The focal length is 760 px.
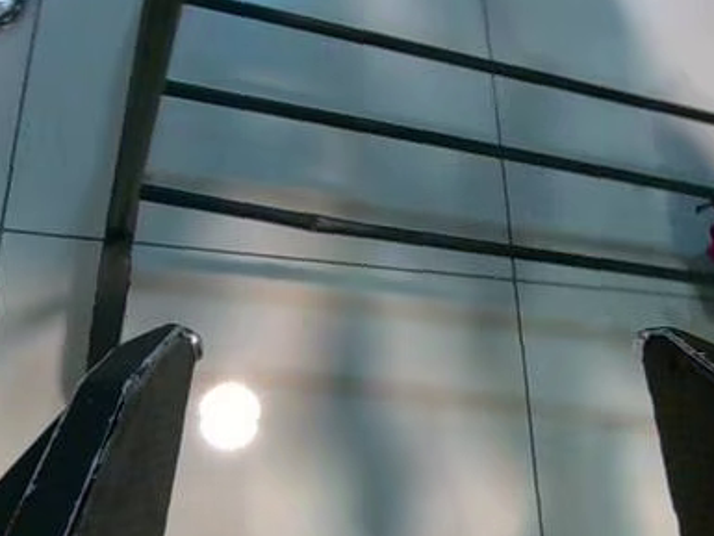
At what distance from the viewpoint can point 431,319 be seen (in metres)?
0.791

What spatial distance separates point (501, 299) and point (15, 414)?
0.493 metres

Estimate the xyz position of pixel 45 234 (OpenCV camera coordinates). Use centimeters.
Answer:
(-28.0, -3.0, 67.5)

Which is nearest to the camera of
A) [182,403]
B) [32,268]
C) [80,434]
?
[80,434]

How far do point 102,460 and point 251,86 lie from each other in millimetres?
747

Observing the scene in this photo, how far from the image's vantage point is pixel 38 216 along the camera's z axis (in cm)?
67.8

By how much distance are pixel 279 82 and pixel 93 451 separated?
0.756m

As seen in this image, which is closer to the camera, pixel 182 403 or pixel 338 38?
pixel 182 403

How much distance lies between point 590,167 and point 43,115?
0.610 metres

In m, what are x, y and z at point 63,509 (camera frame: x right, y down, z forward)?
(-0.027, 0.023, 0.071)

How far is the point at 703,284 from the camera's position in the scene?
0.912 m

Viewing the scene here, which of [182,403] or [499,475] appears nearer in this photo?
[182,403]

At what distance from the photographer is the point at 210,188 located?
2.451 feet

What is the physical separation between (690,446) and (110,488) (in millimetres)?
71

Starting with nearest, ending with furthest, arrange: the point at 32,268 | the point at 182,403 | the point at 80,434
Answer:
the point at 80,434 < the point at 182,403 < the point at 32,268

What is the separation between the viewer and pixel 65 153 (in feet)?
2.298

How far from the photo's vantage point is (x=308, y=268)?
0.762 m

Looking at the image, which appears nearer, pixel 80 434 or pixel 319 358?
pixel 80 434

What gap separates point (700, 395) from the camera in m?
0.094

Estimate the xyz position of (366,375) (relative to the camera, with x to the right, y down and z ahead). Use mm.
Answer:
(9, 107, 753)

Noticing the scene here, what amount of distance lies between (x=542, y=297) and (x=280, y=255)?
0.988 feet

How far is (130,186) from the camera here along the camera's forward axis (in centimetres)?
51.5

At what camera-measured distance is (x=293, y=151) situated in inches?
30.95
